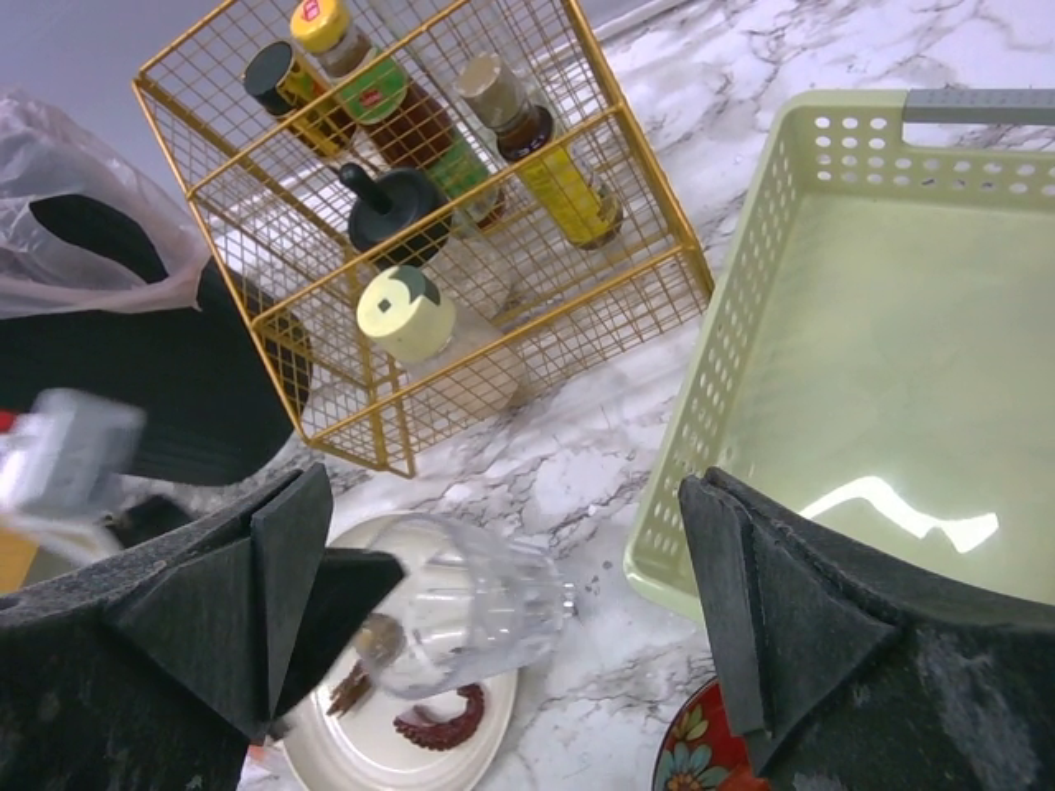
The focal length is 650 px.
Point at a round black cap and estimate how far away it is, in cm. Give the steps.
Pixel: (266, 73)
Edges: (267, 45), (269, 113)
Span in pixels = √((269 - 267)² + (113 - 45)²) = 68 px
Actual span ≈ 4.1 cm
Distance = focal length · actual span / span in pixels = 650 · 4.1 / 68 = 39.2 cm
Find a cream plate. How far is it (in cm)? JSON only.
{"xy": [350, 753], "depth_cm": 43.4}
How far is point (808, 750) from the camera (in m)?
0.086
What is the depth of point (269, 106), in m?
0.383
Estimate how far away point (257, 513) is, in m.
0.113
